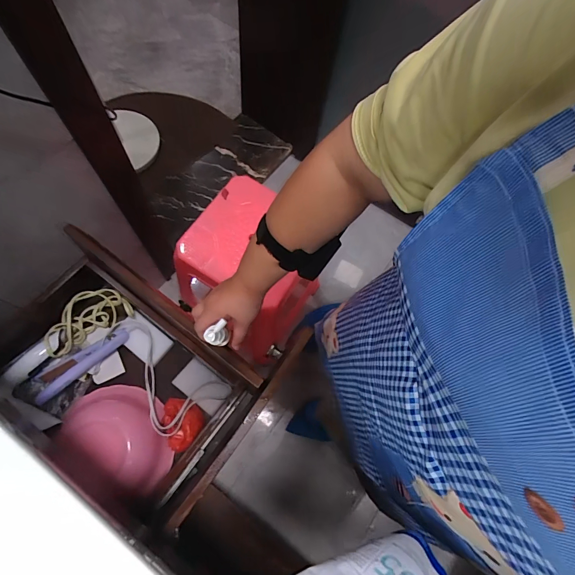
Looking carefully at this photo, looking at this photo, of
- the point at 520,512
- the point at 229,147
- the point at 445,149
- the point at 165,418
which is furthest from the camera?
the point at 229,147

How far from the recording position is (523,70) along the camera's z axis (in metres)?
0.167

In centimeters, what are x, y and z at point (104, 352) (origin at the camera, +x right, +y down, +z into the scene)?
(-33.4, 11.8, 63.2)

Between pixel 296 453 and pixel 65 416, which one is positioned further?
pixel 296 453

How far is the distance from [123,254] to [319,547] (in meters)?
1.007

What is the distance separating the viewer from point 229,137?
4.649ft

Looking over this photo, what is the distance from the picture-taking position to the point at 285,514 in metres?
1.038

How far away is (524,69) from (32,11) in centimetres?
55.3

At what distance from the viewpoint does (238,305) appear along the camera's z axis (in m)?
0.455

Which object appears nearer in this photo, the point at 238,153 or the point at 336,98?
the point at 336,98

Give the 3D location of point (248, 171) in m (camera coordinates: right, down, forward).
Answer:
(-0.157, -0.465, 1.390)

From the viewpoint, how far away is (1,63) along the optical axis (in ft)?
1.419

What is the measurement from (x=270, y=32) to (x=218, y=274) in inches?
19.43

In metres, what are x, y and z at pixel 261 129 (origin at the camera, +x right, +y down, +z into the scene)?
(-0.108, -0.666, 1.459)

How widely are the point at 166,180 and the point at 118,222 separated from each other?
0.538 metres

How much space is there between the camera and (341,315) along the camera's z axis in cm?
57.5

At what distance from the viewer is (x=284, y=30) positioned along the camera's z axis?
666 mm

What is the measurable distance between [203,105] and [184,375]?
1.239 meters

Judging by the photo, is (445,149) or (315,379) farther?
(315,379)

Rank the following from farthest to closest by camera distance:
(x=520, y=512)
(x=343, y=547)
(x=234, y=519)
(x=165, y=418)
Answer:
(x=343, y=547) > (x=234, y=519) > (x=165, y=418) > (x=520, y=512)

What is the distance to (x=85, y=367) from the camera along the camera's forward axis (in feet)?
2.008

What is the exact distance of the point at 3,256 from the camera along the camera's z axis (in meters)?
0.613

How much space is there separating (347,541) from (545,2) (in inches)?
48.51
